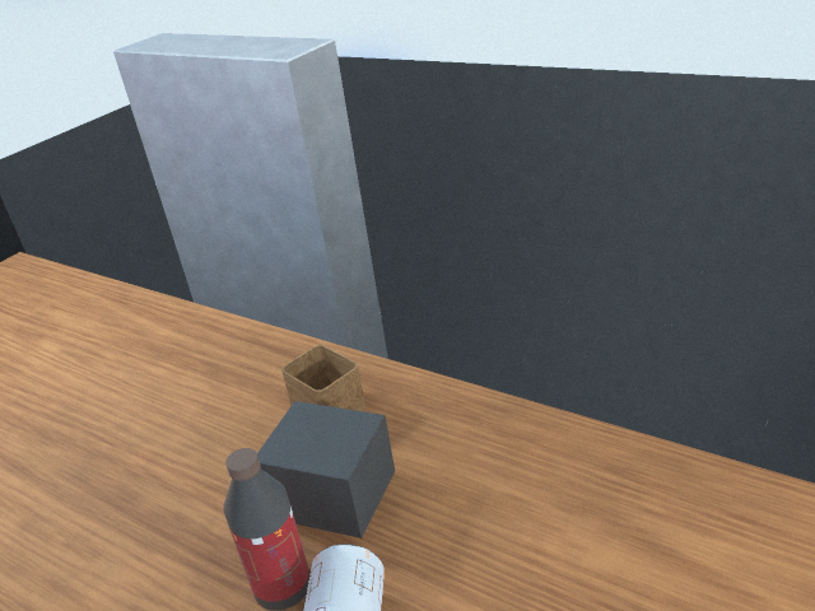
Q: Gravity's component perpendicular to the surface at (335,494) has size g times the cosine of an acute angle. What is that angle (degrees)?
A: 90
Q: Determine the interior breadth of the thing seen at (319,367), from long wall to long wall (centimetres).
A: 6.8
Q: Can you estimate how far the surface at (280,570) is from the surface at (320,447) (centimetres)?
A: 14.4
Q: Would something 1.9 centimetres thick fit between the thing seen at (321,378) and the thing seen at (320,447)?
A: Yes
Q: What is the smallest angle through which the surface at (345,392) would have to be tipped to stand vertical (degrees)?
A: 0
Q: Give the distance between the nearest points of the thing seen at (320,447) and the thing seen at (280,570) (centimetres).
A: 4.7
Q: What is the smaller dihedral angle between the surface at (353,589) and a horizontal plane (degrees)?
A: 26
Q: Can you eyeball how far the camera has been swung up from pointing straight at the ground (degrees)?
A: 58
